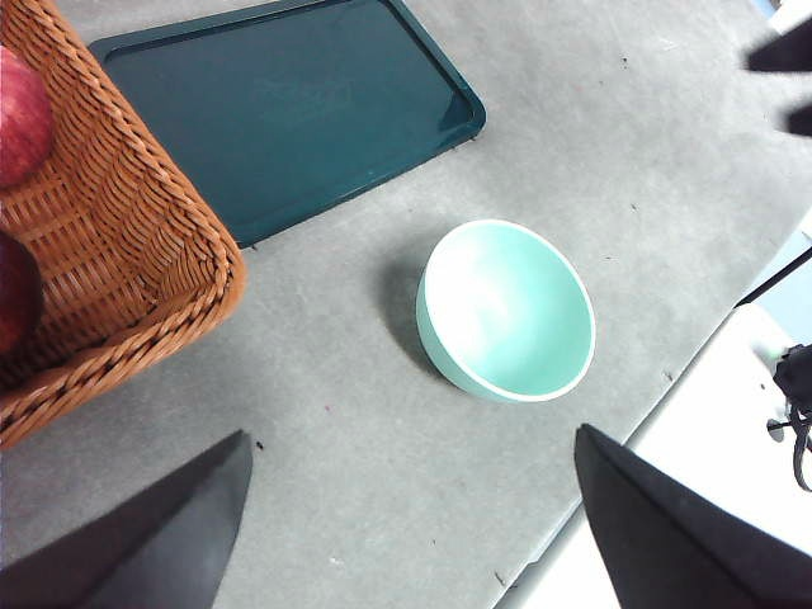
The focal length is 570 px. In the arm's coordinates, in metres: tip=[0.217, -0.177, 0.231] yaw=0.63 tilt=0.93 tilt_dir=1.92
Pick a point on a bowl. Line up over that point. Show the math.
Bowl: pixel (509, 311)
Where the gripper would land: (276, 557)
Gap right in the image: about 0.148 m
Gap up in the image: about 0.171 m
Image right, in the arm's axes = (cos(yaw), sin(yaw)) = (cos(0.63), sin(0.63)) = (0.808, 0.589)
Image up, in the arm's axes = (-sin(yaw), cos(yaw)) = (-0.589, 0.808)
Move = gap right * image right + gap up * image up = 0.148 * (0.808, 0.589) + 0.171 * (-0.589, 0.808) = (0.019, 0.225) m
Goal = tip + move = (0.217, -0.177) + (0.019, 0.225) = (0.236, 0.048) m
Distance to move = sqrt(0.019^2 + 0.225^2) = 0.226 m
Lined up before the move (within 0.02 m)? 0.226 >= 0.02, so no
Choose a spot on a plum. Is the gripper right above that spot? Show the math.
Plum: pixel (14, 292)
Where the gripper would land: (276, 557)
Gap right in the image: about -0.129 m
Gap up in the image: about 0.091 m
Image right, in the arm's axes = (cos(yaw), sin(yaw)) = (cos(0.63), sin(0.63)) = (0.808, 0.589)
Image up, in the arm's axes = (-sin(yaw), cos(yaw)) = (-0.589, 0.808)
Move = gap right * image right + gap up * image up = -0.129 * (0.808, 0.589) + 0.091 * (-0.589, 0.808) = (-0.158, -0.002) m
Goal = tip + move = (0.217, -0.177) + (-0.158, -0.002) = (0.059, -0.179) m
Distance to move = sqrt((-0.158)^2 + (-0.002)^2) = 0.158 m
Lined up (within 0.02 m)? 0.158 >= 0.02, so no
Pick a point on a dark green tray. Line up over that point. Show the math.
Dark green tray: pixel (292, 107)
Where the gripper would land: (276, 557)
Gap right in the image: about -0.027 m, ignoring height (the point only appears right of the landing spot because of the viewpoint)
Gap up in the image: about 0.291 m
Image right, in the arm's axes = (cos(yaw), sin(yaw)) = (cos(0.63), sin(0.63)) = (0.808, 0.589)
Image up, in the arm's axes = (-sin(yaw), cos(yaw)) = (-0.589, 0.808)
Move = gap right * image right + gap up * image up = -0.027 * (0.808, 0.589) + 0.291 * (-0.589, 0.808) = (-0.193, 0.219) m
Goal = tip + move = (0.217, -0.177) + (-0.193, 0.219) = (0.024, 0.042) m
Distance to move = sqrt((-0.193)^2 + 0.219^2) = 0.292 m
Lined up before the move (within 0.02 m)? 0.292 >= 0.02, so no
